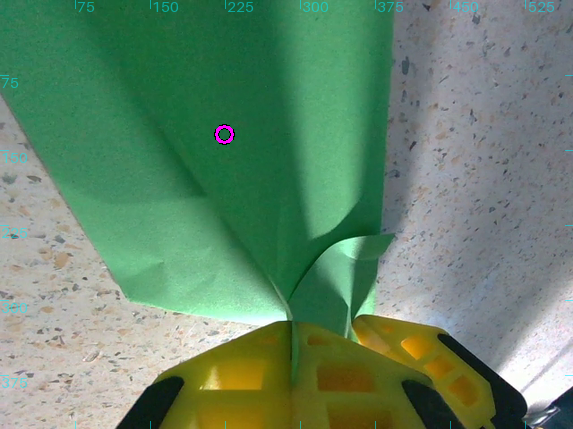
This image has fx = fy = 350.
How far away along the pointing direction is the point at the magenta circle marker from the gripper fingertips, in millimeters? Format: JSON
{"value_mm": 27}
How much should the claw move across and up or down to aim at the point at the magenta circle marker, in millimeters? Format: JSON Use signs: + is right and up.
{"right_mm": -19, "up_mm": 49}
